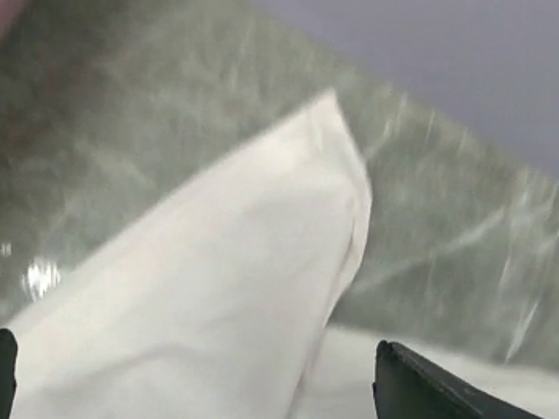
[INFO] pixel column 547, row 299 compared to pixel column 475, row 16, nearer: Pixel column 475, row 16.
[INFO] pixel column 116, row 70 depth: 296 millimeters.
[INFO] lens-to-pixel column 48, row 127 distance: 285 millimeters.
[INFO] farther of pixel column 501, row 164 and pixel column 110, row 408: Pixel column 501, row 164.
[INFO] viewer distance to pixel column 480, row 383: 295 millimeters.
